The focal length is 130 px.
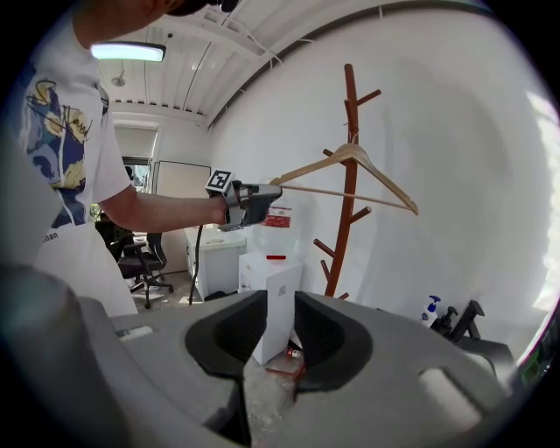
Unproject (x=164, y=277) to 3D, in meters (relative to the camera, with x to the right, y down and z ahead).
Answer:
(-1.721, 0.771, 1.485)

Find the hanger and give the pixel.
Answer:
[384, 181]

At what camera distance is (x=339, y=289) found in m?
0.627

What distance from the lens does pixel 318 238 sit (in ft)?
2.330

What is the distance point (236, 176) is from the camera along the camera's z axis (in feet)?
4.491

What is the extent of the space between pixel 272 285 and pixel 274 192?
1.642ft

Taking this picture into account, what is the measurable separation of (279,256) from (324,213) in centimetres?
33.3

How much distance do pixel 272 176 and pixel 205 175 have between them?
1800mm

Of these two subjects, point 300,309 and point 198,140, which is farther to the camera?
point 198,140

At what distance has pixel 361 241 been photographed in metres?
0.550

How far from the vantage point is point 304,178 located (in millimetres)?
759

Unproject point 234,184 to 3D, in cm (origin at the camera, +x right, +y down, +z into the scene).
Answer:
(-11.5, -9.9, 30.2)

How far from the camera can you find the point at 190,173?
192.7cm

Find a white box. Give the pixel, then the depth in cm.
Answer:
[277,301], 68.7 cm

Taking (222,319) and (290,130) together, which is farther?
(290,130)

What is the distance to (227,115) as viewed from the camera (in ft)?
5.422

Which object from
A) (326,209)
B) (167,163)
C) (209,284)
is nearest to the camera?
(326,209)

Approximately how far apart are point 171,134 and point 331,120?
9.200 feet

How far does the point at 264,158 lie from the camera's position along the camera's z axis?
101.4 cm
